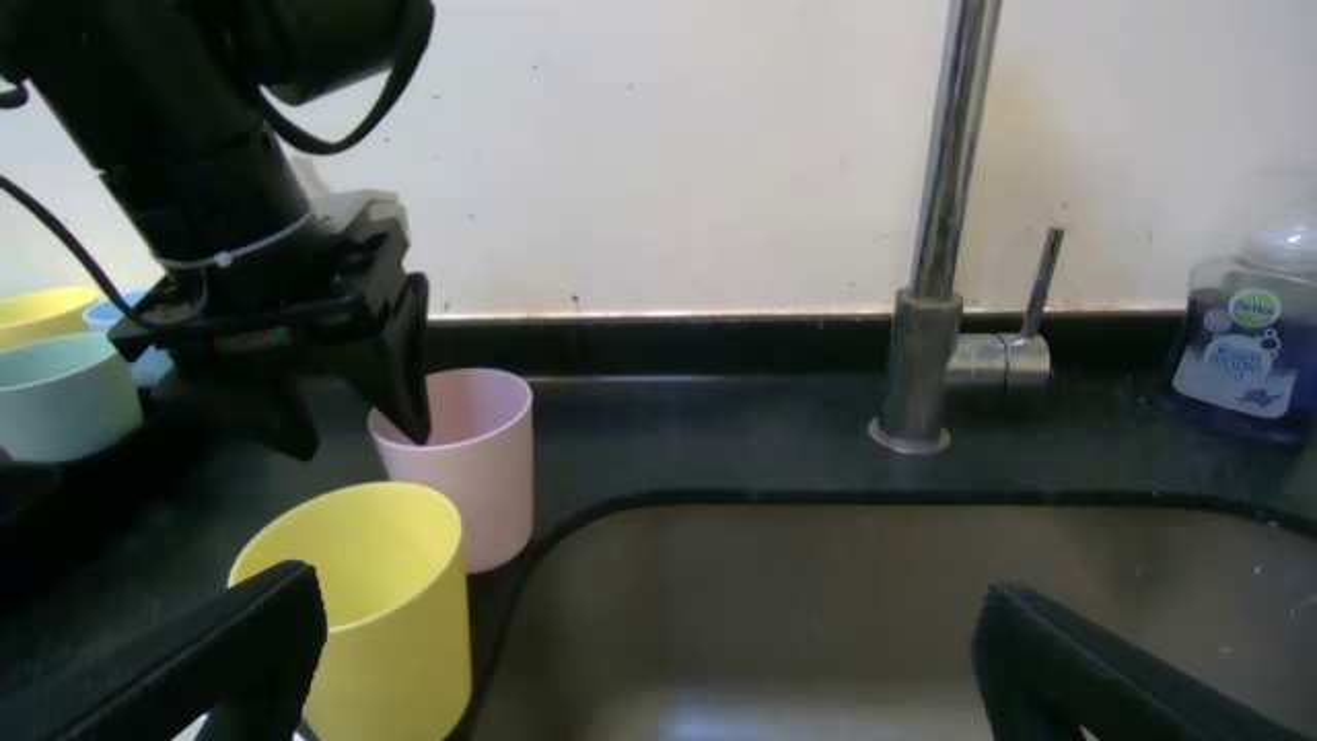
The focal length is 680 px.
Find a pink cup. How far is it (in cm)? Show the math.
Location: (470, 490)
Edges: (385, 471), (531, 471)
Size in the image = 531 - 385 = 146 px
Actual size: about 6.6 cm
Distance = focal length * actual size / size in the image = 680 * 6.6 / 146 = 30.7 cm
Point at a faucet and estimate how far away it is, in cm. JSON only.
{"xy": [937, 248], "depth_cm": 36.4}
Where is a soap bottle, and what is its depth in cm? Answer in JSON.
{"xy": [1243, 330], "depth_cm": 39.5}
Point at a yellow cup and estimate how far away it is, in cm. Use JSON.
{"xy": [361, 597], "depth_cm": 26.4}
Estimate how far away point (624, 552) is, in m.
0.36
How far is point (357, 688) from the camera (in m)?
0.21
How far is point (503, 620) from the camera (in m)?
0.30
